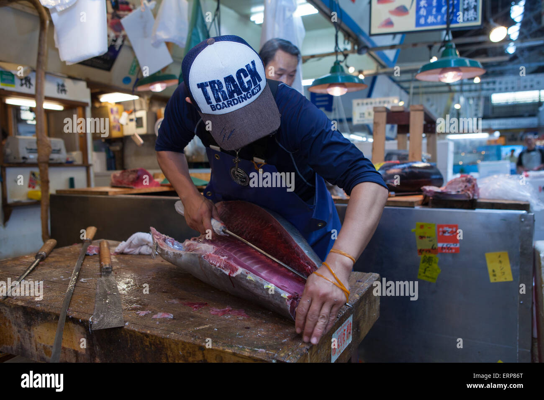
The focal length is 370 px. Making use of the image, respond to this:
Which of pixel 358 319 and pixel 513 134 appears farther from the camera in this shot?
pixel 513 134

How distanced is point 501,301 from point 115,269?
226 centimetres

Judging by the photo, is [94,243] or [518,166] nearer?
[94,243]

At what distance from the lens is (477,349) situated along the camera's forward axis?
2375 millimetres

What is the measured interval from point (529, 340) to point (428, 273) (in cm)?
68

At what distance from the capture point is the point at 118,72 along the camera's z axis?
23.8 feet

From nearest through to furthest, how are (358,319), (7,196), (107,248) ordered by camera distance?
(358,319)
(107,248)
(7,196)

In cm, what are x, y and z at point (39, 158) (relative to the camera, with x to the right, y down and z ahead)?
(-233, -41, 371)

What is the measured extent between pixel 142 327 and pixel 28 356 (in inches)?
22.5

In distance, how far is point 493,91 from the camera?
16594 mm

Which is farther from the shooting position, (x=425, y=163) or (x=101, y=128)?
(x=101, y=128)

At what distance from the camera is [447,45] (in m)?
4.03

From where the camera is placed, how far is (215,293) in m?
1.46

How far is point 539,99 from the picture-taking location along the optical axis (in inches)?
701

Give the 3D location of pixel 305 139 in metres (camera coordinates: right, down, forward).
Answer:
(0.12, -0.23, 1.37)

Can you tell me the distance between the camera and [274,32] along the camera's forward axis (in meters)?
3.91

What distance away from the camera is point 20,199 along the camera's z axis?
5453 millimetres

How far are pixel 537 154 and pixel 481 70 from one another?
6313 mm

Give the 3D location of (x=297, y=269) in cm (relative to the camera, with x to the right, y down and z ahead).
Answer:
(9, 26, 138)

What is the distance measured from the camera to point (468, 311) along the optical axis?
94.2 inches

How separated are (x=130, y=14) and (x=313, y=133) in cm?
340

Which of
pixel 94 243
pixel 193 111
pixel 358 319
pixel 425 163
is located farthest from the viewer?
pixel 425 163
